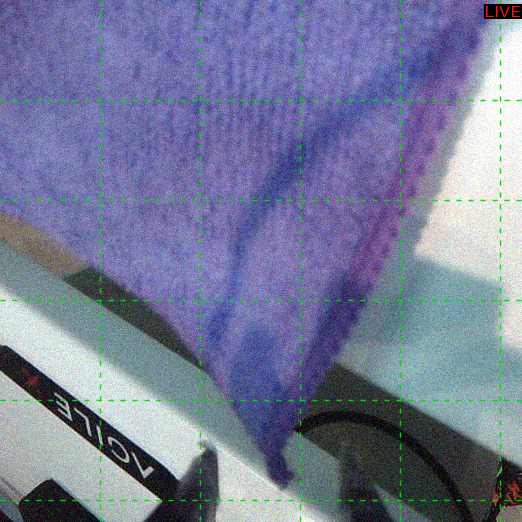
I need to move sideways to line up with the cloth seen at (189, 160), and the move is eighteen millimetres left.
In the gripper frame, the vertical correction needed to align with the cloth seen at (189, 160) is forty-eight millimetres up.
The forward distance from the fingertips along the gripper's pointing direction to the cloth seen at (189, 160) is twenty-eight millimetres.
